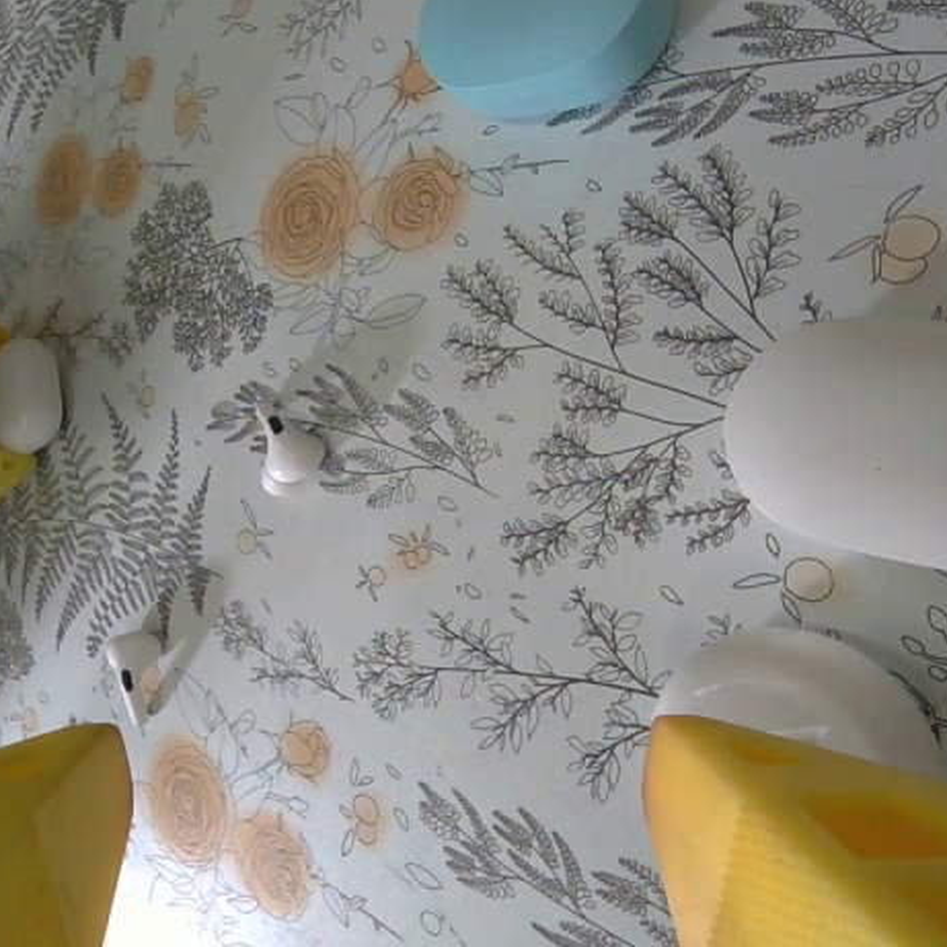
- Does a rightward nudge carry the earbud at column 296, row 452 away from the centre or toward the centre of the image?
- Toward the centre.
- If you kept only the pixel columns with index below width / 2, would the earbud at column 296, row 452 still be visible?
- Yes.
